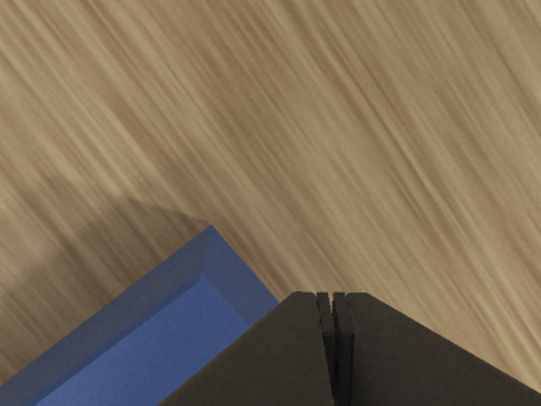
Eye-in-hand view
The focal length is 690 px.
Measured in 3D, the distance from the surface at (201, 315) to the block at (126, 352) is 22 millimetres.
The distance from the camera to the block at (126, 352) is 177 millimetres.
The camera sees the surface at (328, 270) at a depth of 212 millimetres.
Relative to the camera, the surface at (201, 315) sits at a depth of 174 millimetres.
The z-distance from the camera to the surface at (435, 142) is 200 millimetres.
